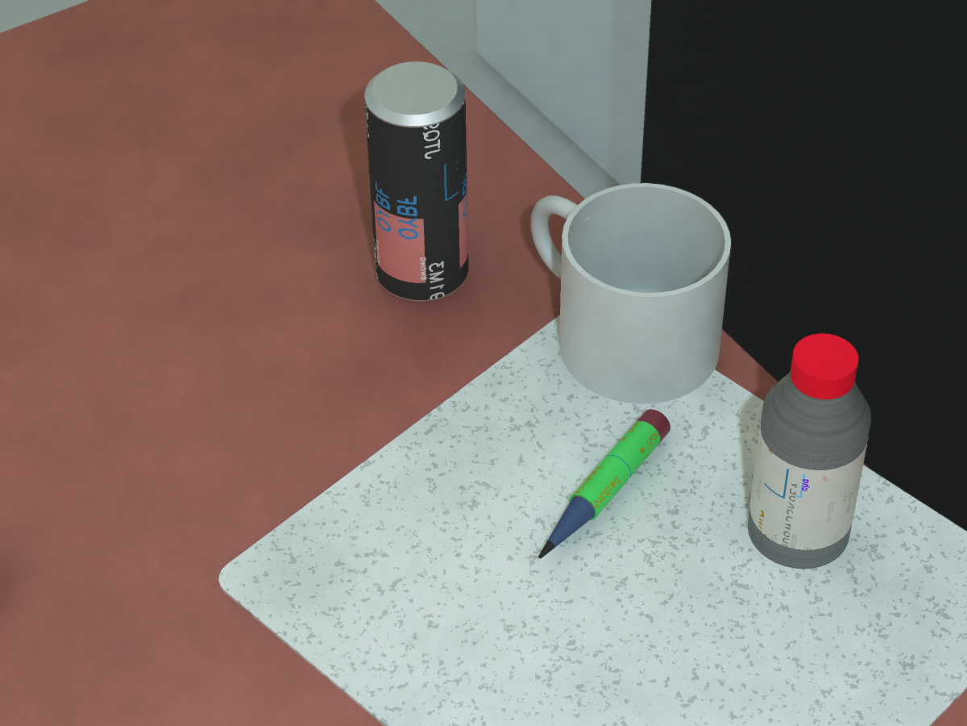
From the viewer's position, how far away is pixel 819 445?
96.2 cm

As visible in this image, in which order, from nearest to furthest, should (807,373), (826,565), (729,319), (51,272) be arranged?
(807,373) < (826,565) < (51,272) < (729,319)

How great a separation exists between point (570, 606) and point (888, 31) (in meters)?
0.61

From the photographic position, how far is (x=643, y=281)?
3.794 feet

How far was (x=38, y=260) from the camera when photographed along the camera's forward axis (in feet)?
3.91

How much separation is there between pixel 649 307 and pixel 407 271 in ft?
0.52

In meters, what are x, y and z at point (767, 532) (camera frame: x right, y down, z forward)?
(0.140, 0.084, 1.018)

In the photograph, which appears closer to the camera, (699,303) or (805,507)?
(805,507)

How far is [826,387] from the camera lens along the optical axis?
94.7cm

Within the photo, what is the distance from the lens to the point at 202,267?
1185 mm

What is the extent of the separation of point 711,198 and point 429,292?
644 millimetres

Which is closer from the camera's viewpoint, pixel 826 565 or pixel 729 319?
pixel 826 565

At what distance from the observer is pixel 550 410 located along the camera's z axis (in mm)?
1101

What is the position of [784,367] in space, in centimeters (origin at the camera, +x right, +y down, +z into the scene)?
(25.7, 0.4, 176.1)

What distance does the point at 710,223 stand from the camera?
1098 mm

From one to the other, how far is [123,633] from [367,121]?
29.5 centimetres

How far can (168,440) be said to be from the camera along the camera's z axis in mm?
1092
